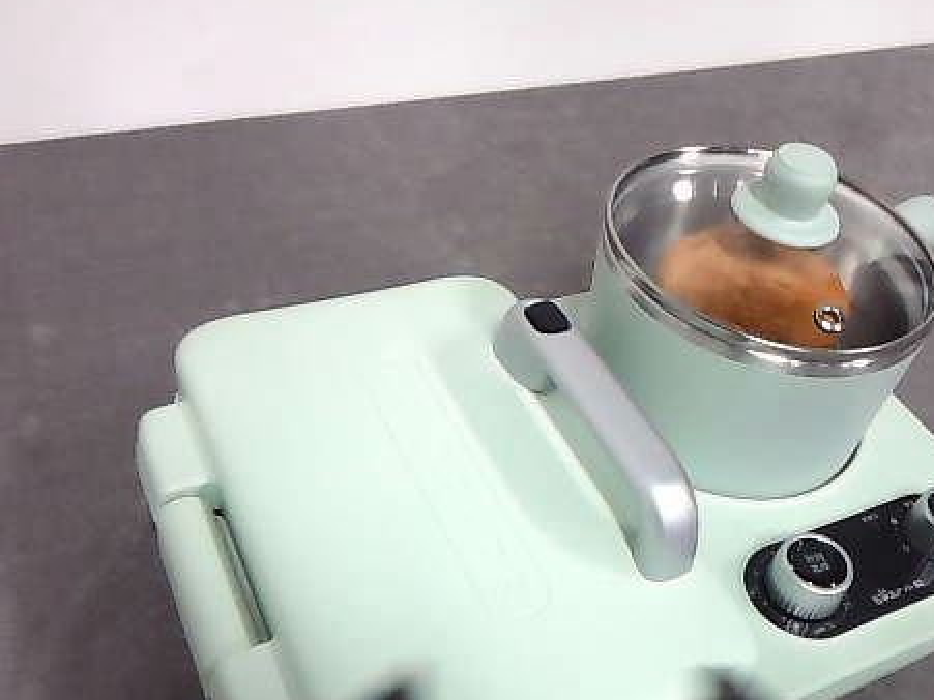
Scanned at equal distance, which of the lid or the knob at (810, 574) would fill more pixels of a time-of-flight sensor's image?
the lid
Would turning the camera right swing it away from or toward the knob?
toward
